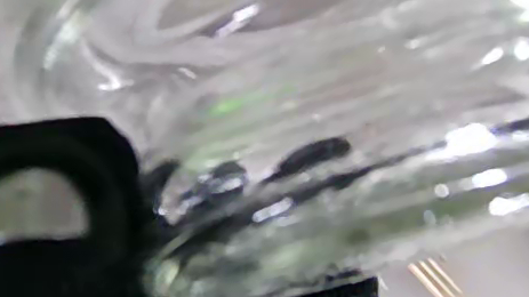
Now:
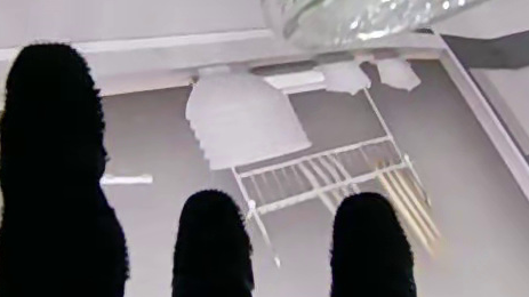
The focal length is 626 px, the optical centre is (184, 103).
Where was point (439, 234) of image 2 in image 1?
[460, 291]
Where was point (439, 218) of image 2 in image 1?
[457, 274]
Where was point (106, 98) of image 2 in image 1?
hidden
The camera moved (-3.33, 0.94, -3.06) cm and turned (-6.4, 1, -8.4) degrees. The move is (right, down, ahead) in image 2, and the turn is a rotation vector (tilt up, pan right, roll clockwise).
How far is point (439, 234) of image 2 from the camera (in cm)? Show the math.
Same point in image 1: (460, 291)
Lens distortion: small
Corrected for the turn = (460, 291) rotated by (6.4, -1, 8.4) degrees = (415, 252)
Parallax in x = 415 - 439 = -24 px
Pixels from centre = 415 - 184 = 231 px
Depth = (focal length * move right - pixels from centre * move ahead) / parallax = (626 * (-3.33) - 231 * (-3.06)) / (-24) = (-2084.58 - (-706.86)) / (-24) = -1377.72 / (-24) = 57.4 cm
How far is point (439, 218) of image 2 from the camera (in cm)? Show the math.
Same point in image 1: (457, 274)
Lens distortion: small
Corrected for the turn = (457, 274) rotated by (6.4, -1, 8.4) degrees = (415, 236)
Parallax in x = 415 - 439 = -24 px
Pixels from centre = 415 - 184 = 231 px
Depth = (focal length * move right - pixels from centre * move ahead) / parallax = (626 * (-3.33) - 231 * (-3.06)) / (-24) = (-2084.58 - (-706.86)) / (-24) = -1377.72 / (-24) = 57.4 cm
